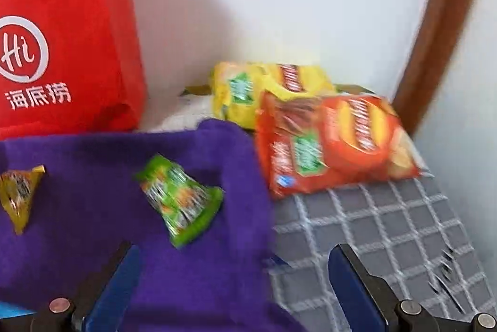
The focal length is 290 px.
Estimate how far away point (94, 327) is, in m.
0.066
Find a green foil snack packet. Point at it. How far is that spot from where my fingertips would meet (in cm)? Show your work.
Where the fingertips would meet: pixel (237, 250), depth ≈ 12.9 cm
Green foil snack packet: pixel (188, 205), depth ≈ 25.3 cm
Ahead = object depth − fingertip depth = 25.3 − 12.9 = 12.4 cm
Right of the fingertips ≈ -4.2 cm
Down from the fingertips ≈ -0.5 cm
Total distance = √(ahead² + right² + down²) = √(12.4² + (-4.2)² + (-0.5)²) = 13.1 cm
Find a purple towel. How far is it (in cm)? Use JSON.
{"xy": [204, 293], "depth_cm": 23.1}
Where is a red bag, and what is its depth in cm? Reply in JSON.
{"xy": [34, 24], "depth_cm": 20.4}
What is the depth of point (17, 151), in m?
0.298
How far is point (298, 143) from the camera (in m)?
0.292
